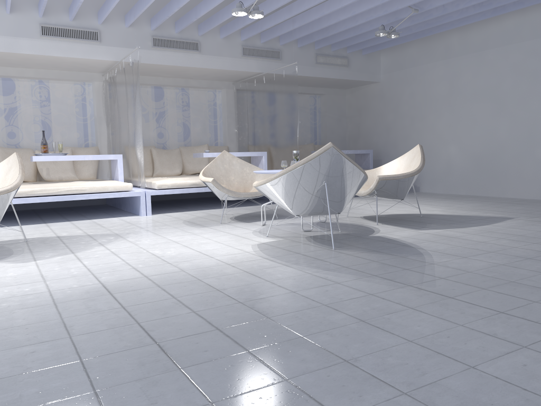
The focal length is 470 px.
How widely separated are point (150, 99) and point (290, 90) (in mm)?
2494

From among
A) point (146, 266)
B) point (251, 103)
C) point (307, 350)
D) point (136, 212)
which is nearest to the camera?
point (307, 350)

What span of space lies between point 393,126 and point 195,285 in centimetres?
684

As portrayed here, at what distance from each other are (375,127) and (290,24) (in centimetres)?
305

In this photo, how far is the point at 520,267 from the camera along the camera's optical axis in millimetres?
2671

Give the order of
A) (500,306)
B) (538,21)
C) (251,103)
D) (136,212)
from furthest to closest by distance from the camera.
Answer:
(251,103) → (538,21) → (136,212) → (500,306)

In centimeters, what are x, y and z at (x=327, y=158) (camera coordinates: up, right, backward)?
(31, 40, -330)

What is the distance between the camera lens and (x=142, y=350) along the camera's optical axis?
5.39 feet

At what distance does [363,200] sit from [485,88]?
2444mm

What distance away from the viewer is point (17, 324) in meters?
1.94

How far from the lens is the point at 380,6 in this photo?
20.0 feet

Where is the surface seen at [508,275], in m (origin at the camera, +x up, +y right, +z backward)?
(-0.39, 1.27, -2.51)

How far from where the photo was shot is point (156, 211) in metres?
6.06

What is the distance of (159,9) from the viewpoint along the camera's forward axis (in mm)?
6529

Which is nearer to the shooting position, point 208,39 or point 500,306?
point 500,306

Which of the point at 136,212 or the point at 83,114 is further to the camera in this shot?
the point at 83,114

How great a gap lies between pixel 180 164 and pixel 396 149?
152 inches

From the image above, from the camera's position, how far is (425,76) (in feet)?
25.7

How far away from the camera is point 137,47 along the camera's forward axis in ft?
17.7

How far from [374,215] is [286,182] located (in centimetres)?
202

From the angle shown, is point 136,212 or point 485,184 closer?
point 136,212

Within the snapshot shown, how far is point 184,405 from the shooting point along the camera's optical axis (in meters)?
1.27

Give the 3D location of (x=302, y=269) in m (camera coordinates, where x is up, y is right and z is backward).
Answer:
(-0.39, 0.19, -2.75)
